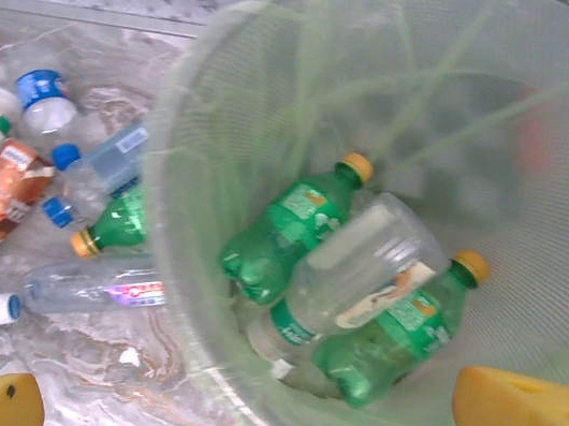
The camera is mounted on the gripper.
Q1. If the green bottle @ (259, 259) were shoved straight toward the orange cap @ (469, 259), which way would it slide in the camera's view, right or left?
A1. right

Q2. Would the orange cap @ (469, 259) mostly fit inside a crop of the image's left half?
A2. no

